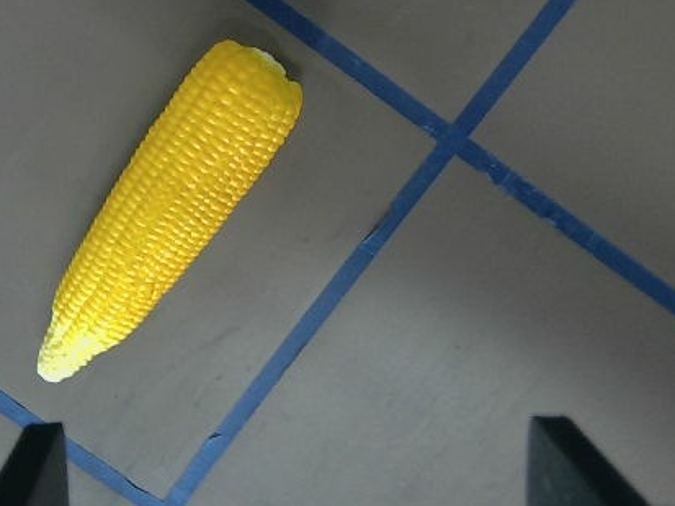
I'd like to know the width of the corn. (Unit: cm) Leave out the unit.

4.6

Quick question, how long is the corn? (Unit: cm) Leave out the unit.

18.2

